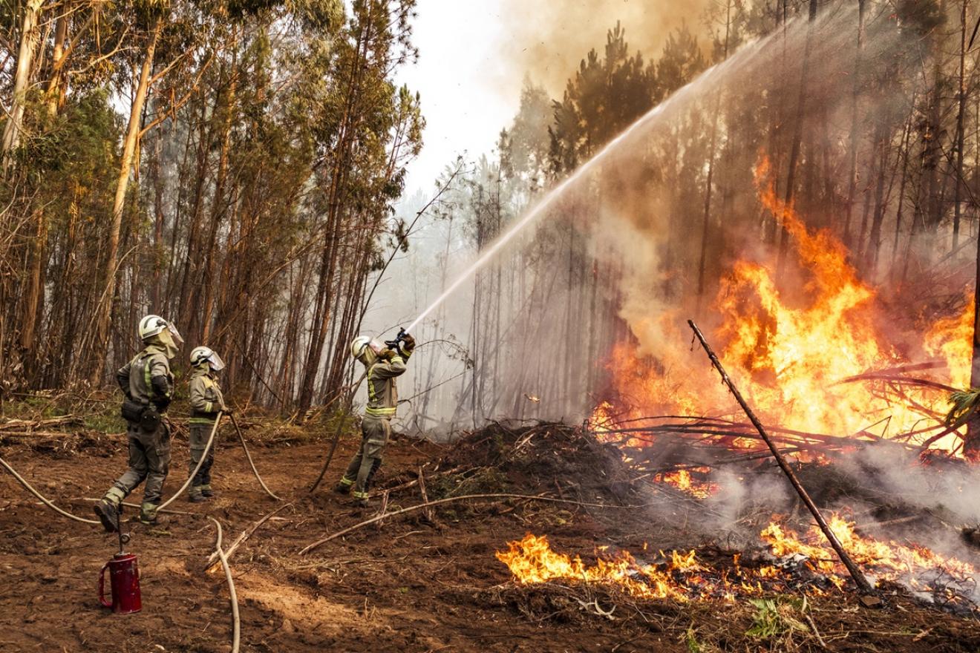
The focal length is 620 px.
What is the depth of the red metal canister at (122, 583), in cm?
384.6
